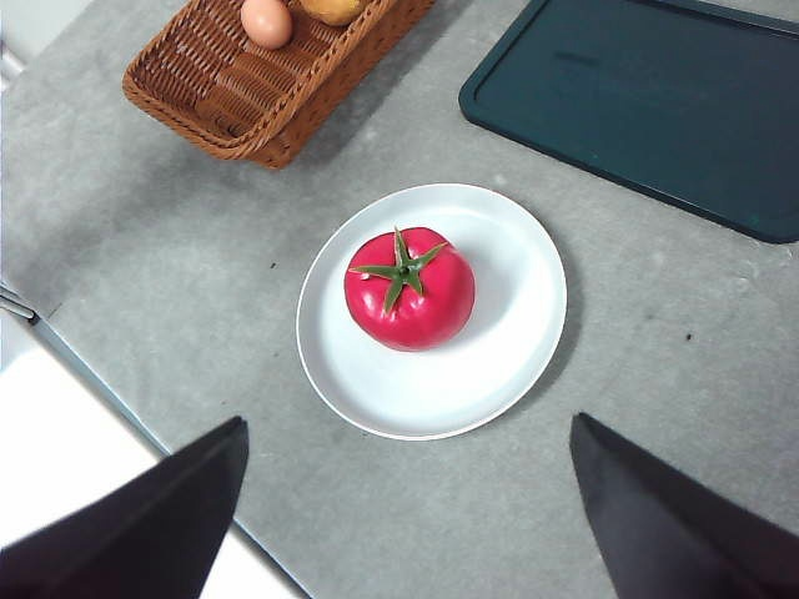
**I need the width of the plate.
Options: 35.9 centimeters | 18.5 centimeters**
18.5 centimeters

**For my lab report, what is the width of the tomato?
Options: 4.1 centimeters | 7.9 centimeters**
7.9 centimeters

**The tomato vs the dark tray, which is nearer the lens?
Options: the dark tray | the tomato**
the tomato

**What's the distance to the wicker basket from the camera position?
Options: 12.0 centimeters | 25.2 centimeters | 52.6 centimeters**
52.6 centimeters

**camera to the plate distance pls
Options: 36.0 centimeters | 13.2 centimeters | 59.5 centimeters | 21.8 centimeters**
36.0 centimeters

